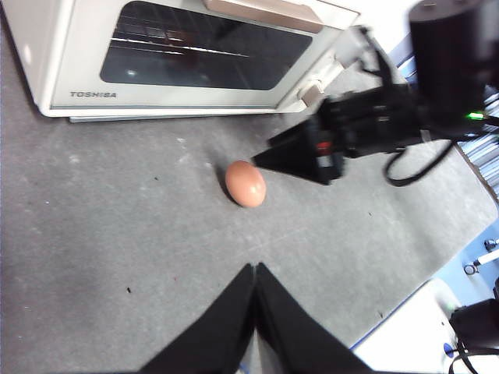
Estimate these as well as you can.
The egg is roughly 1.7 inches across.
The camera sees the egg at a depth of 15.9 inches.
